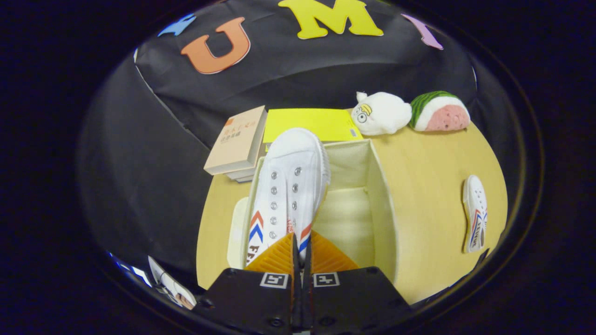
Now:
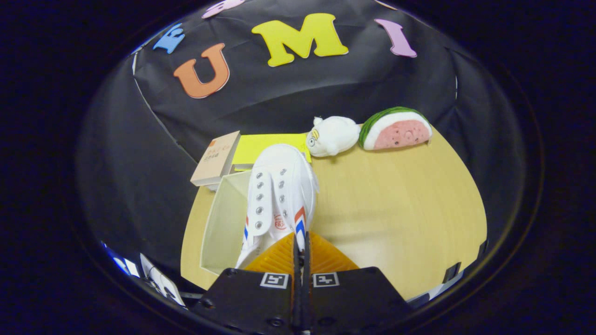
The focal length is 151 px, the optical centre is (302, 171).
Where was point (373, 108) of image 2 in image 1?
[409, 90]
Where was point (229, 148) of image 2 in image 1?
[255, 124]
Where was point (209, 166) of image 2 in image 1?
[229, 148]
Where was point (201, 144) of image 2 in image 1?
[213, 125]
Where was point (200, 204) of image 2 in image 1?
[216, 197]
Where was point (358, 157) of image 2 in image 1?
[408, 138]
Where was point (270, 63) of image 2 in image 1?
[300, 35]
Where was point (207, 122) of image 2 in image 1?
[221, 99]
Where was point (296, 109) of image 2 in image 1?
[330, 84]
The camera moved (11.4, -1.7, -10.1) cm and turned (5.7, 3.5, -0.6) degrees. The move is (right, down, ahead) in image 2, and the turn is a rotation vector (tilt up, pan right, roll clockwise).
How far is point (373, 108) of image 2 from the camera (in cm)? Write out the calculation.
Same point in image 1: (409, 90)
Lens distortion: too large to triangulate
Depth ≈ 64.5 cm
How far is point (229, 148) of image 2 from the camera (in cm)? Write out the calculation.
Same point in image 1: (255, 124)
Lens distortion: too large to triangulate
Depth ≈ 51.5 cm
